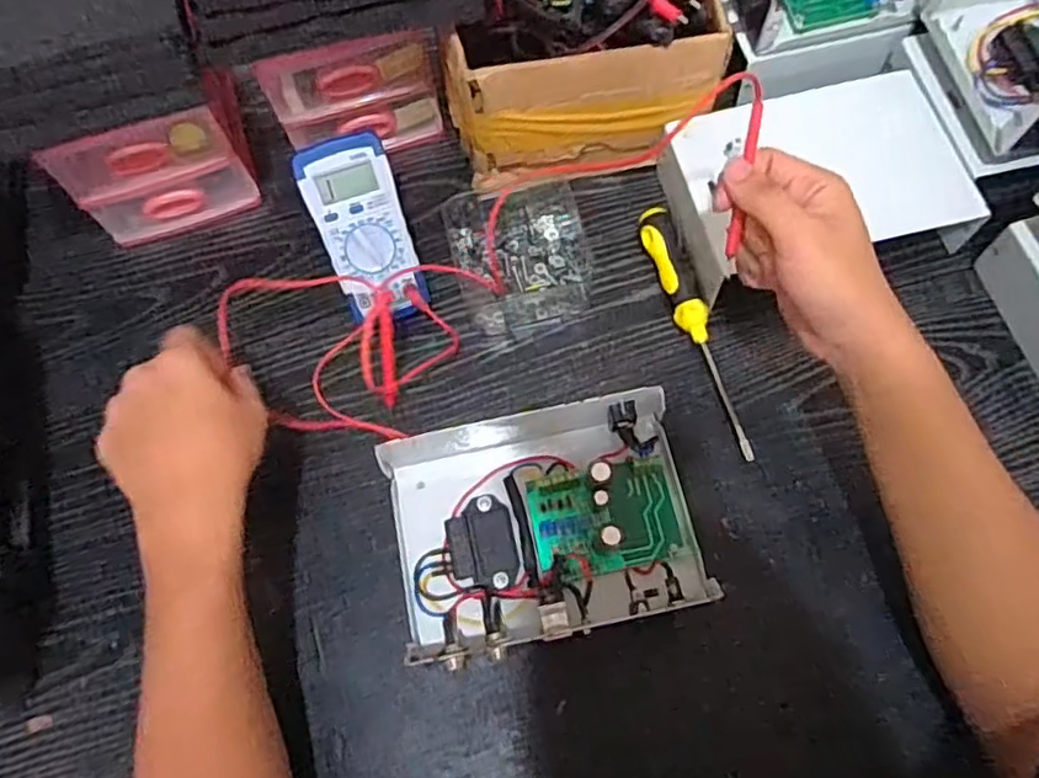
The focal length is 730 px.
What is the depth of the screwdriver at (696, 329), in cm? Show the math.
Opposite edges: (646, 209), (751, 461)
Real span across the view ≈ 21.2 cm
Apparent span = sqrt((751 - 646)^2 + (461 - 209)^2) = 273 px
Distance from the camera = focal length * real span / apparent span = 730 * 21.2 / 273 = 56.7 cm
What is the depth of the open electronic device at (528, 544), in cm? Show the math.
Opposite edges: (398, 560), (682, 490)
Real span across the view ≈ 20.4 cm
Apparent span = sqrt((682 - 398)^2 + (560 - 490)^2) = 292 px
Distance from the camera = focal length * real span / apparent span = 730 * 20.4 / 292 = 51.0 cm
